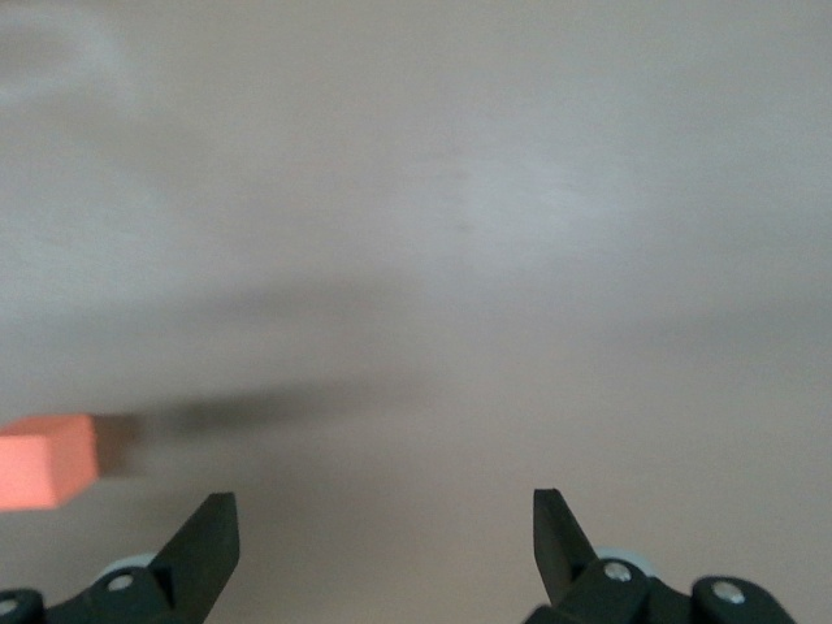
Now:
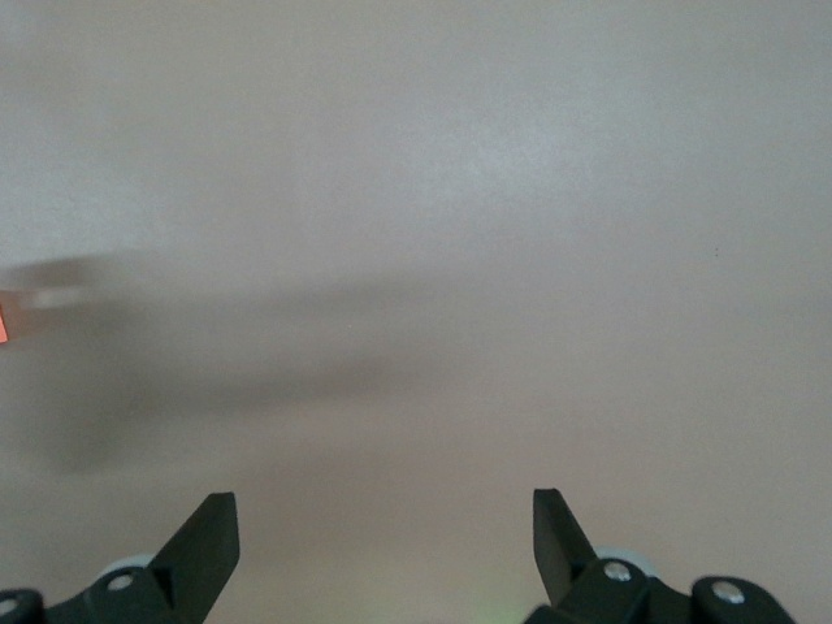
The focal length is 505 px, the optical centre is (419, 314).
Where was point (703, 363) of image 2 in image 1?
out of view
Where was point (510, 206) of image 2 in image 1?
[727, 312]
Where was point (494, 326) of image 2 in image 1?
[703, 452]
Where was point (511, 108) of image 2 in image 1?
[734, 201]
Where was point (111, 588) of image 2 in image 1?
on the gripper
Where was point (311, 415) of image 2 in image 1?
[481, 564]
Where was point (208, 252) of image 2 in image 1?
[365, 370]
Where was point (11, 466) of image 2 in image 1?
out of view
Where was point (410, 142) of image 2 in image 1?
[616, 239]
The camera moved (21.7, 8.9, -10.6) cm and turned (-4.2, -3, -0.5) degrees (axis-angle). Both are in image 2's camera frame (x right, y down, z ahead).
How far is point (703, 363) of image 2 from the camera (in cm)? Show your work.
In image 1: out of view, so can't triangulate
Depth ≈ 59.8 cm
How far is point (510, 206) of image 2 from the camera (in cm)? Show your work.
In image 1: (727, 312)
Lens distortion: small
Corrected for the turn = (727, 312) rotated by (4.2, 3, 0.5) degrees = (766, 277)
Parallax in x = 766 - 510 = 256 px
Pixels from centre = 766 - 419 = 347 px
Depth = (focal length * move right - pixels from centre * move ahead) / parallax = (505 * 21.7 - 347 * (-10.6)) / 256 = (10958.5 - (-3678.2)) / 256 = 14636.7 / 256 = 57.2 cm
